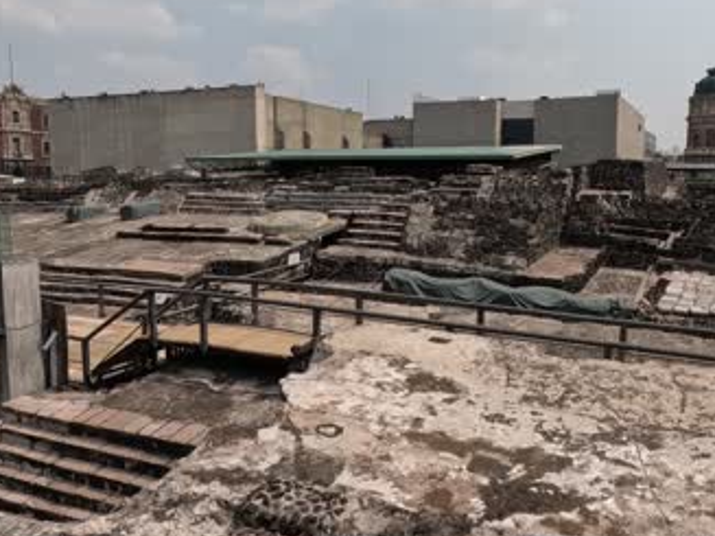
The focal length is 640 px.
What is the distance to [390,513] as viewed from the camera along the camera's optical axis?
3.37 metres

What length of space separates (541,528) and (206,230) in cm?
1389

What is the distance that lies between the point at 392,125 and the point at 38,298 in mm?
52603

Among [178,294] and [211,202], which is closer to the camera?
[178,294]

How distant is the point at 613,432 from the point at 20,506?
211 inches

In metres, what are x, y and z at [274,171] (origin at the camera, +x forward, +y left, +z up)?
(25.78, 3.22, 3.83)

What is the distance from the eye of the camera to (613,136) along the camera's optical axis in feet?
138

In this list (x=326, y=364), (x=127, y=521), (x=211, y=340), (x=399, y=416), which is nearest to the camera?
(x=127, y=521)

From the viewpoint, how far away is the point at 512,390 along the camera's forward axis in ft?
16.5

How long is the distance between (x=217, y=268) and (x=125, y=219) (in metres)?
8.26

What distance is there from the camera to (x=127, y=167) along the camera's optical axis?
48.9 m

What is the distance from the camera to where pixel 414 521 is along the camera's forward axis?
3295mm

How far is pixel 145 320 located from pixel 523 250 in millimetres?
8932

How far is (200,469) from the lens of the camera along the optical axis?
3.97m

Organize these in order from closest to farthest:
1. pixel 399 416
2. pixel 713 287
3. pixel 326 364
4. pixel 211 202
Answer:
1. pixel 399 416
2. pixel 326 364
3. pixel 713 287
4. pixel 211 202

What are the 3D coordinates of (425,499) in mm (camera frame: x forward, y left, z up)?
(3547, -383, -1279)

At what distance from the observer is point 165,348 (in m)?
8.28

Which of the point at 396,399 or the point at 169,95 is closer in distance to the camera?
the point at 396,399

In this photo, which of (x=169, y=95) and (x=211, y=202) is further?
(x=169, y=95)

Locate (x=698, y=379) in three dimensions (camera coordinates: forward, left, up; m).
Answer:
(5.21, -2.87, -0.94)

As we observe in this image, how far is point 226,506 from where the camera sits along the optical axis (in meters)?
3.58

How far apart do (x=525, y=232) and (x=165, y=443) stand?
1086cm

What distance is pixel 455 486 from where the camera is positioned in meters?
3.66
